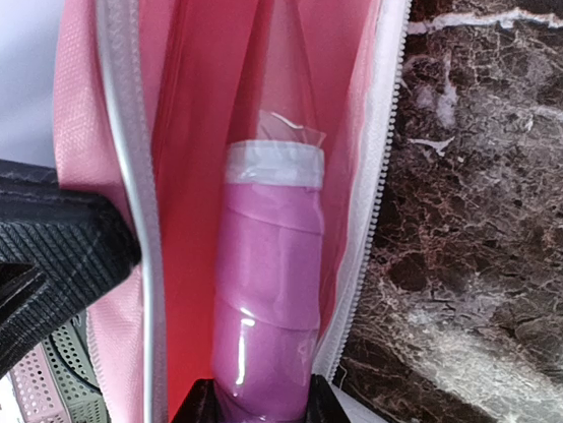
**Question:** From the camera's point of view, which is nearer: the point at 282,160 or the point at 463,380? Use a full sentence.
**Answer:** The point at 282,160 and the point at 463,380 differ in depth, and the closer of them is the point at 282,160.

**Question:** Please tell me the depth of the point at 472,139 as seen from the camera. Use a full sentence.
**Answer:** Judging by eye, the point at 472,139 is 4.3 inches from the camera.

**Question:** Pick the farther one: the point at 364,235 or the point at 228,269. Use a full sentence.
**Answer:** Measured from the camera, the farther of the point at 364,235 and the point at 228,269 is the point at 364,235.

**Question:** Looking at this photo, is the point at 272,358 or the point at 448,113 farther from where the picture was taken? Use a full sentence.
**Answer:** Ranking the point at 272,358 and the point at 448,113 by depth, the farther comes out as the point at 448,113.

**Question:** Distance, the point at 448,113 to the point at 272,358? Use a full sentence.
**Answer:** From the point at 448,113 to the point at 272,358 it is 4.0 inches.

